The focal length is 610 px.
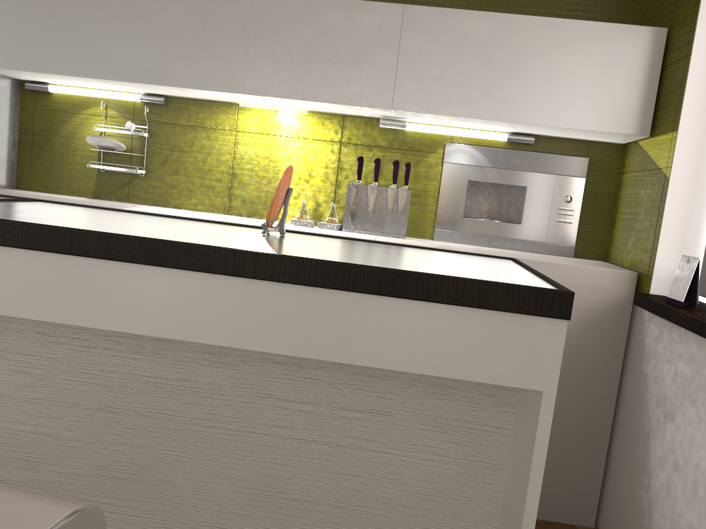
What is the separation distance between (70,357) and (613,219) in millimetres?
2389

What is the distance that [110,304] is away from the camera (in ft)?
4.01

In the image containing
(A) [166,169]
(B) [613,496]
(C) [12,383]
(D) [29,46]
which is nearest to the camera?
(C) [12,383]

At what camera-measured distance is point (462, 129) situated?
286cm

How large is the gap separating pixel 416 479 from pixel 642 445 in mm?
1238

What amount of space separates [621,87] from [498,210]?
2.42 feet

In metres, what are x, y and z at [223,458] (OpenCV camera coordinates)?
(-0.31, 0.46, 1.45)

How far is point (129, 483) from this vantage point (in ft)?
4.87

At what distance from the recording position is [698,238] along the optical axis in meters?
2.30

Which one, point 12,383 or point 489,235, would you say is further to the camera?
point 489,235

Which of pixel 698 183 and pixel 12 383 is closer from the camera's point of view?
pixel 12 383

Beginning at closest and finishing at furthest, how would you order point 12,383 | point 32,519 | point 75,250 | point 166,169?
point 32,519 → point 75,250 → point 12,383 → point 166,169

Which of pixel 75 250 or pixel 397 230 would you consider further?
pixel 397 230

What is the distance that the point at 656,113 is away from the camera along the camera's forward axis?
8.17 ft

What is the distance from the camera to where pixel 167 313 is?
121 centimetres

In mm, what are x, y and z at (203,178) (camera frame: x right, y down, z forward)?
(-739, -428, 3028)

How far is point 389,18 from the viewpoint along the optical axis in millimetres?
2539

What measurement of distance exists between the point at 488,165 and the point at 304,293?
1.91 meters

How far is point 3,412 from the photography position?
4.91ft

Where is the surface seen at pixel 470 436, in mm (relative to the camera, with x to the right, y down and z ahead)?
(267, 391, 1390)

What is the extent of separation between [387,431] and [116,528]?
72 centimetres

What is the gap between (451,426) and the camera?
1392 millimetres

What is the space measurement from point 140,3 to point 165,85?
0.36 meters
